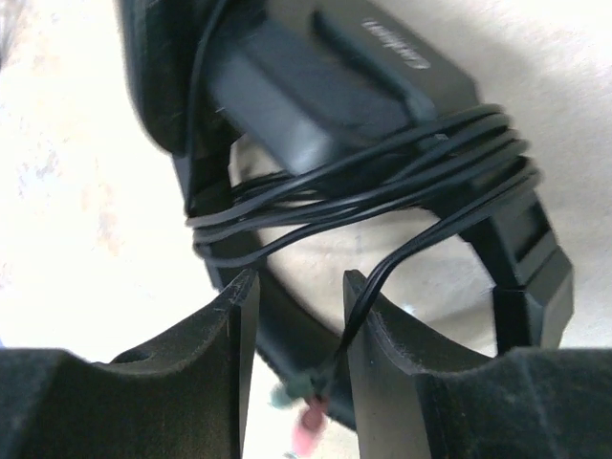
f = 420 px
How do the point at (76, 76) and the point at (448, 267) compare, which is closer to the camera? The point at (448, 267)
closest to cam between the point at (25, 317) and the point at (324, 207)? The point at (324, 207)
At what distance from the camera does the point at (301, 174) appear? 111 mm
Depth reading at the point at (390, 76)? 109 mm
depth from camera for the point at (47, 222) 322 mm
Checking: how far is the point at (25, 317) from the point at (448, 267)? 414 mm
how far the point at (324, 207) from the point at (76, 76) 215 mm
